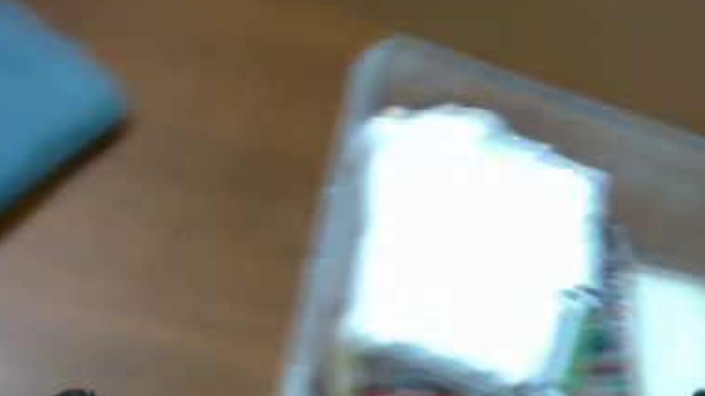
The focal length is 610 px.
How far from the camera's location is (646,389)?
15.69 inches

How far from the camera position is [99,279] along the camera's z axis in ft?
1.356

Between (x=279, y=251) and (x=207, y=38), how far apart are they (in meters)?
0.239

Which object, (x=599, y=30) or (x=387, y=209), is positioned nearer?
(x=387, y=209)

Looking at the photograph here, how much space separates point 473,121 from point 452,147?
2.7 cm

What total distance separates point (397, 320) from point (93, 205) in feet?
0.840

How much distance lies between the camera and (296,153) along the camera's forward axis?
1.705ft

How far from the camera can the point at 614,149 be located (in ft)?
1.463

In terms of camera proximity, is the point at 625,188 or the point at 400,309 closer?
the point at 400,309

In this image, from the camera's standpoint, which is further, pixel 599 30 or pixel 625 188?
pixel 599 30

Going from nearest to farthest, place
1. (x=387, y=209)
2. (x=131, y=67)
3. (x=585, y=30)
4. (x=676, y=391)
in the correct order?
1. (x=387, y=209)
2. (x=676, y=391)
3. (x=131, y=67)
4. (x=585, y=30)

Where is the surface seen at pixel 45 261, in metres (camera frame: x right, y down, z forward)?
(-0.202, 0.042, 0.413)

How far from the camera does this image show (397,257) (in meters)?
0.335

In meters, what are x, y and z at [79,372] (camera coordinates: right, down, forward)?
(-0.165, 0.106, 0.375)

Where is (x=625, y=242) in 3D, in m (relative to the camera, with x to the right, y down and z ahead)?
(0.245, 0.040, 0.524)

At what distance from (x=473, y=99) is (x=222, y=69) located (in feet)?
0.801

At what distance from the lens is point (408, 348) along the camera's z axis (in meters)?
0.305

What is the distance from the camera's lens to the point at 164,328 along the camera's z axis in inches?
15.90

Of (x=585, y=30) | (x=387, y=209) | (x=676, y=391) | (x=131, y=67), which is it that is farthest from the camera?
(x=585, y=30)

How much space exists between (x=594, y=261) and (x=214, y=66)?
368 mm

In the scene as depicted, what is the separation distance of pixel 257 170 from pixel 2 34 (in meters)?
0.207

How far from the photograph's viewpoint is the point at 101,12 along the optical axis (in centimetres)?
56.4

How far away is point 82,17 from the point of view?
0.555 metres
